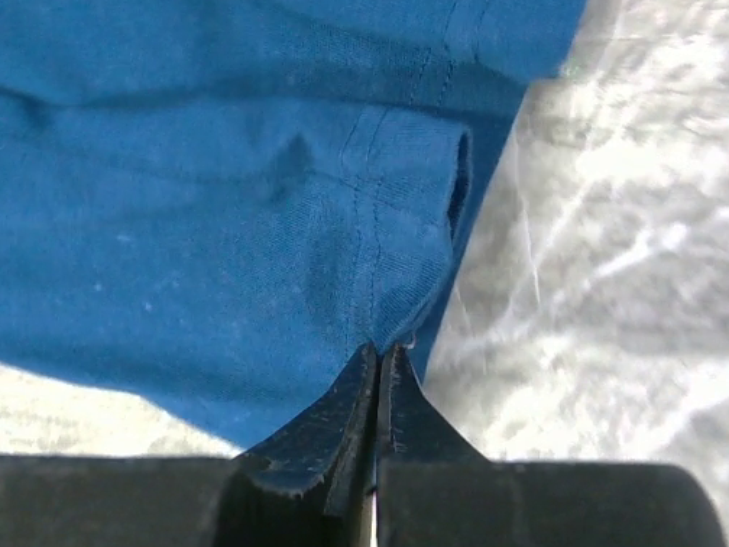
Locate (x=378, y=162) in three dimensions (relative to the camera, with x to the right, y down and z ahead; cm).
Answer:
(0.4, -3.0, 15.6)

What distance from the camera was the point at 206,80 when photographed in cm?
16.2

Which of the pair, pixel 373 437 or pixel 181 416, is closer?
pixel 373 437

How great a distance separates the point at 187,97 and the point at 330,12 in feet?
0.160

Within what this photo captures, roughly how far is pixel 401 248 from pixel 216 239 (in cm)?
6.0

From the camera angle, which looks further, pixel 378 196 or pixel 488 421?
pixel 488 421

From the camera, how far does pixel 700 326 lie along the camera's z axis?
16.2 cm

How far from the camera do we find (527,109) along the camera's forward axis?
145mm

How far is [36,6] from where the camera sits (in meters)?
0.160

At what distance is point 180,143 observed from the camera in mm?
168

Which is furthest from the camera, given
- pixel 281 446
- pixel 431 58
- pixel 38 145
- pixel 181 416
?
pixel 181 416

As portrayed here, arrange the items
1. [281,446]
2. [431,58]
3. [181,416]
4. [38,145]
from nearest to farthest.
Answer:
[281,446], [431,58], [38,145], [181,416]

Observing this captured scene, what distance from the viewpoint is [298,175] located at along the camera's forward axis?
166mm

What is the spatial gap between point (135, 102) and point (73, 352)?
0.316 ft

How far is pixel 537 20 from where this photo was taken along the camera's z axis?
0.436 feet

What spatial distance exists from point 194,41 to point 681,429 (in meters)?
0.190

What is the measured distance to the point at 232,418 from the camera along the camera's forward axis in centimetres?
21.0

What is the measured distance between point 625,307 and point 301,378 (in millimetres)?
106

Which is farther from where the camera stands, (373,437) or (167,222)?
(167,222)

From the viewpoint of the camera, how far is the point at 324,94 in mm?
157

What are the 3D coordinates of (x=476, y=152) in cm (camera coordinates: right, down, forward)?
(3.0, -3.3, 15.3)

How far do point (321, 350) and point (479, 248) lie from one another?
2.39 inches

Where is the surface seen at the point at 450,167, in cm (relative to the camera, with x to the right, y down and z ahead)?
(2.3, -2.8, 14.8)
